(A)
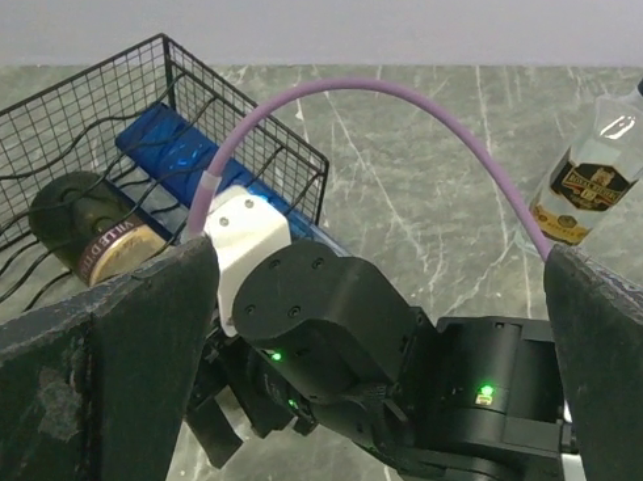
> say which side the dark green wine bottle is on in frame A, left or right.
left
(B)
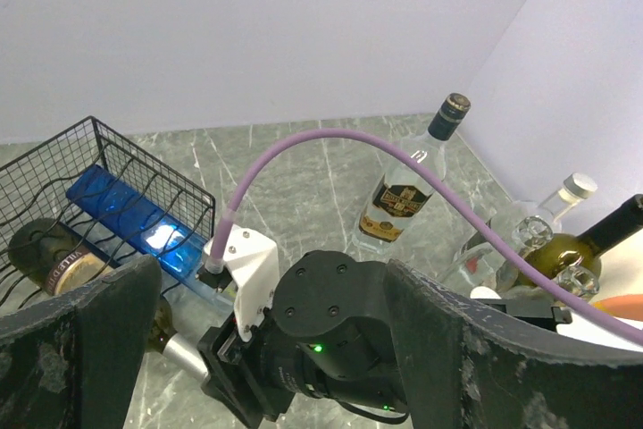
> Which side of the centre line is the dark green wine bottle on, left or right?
right
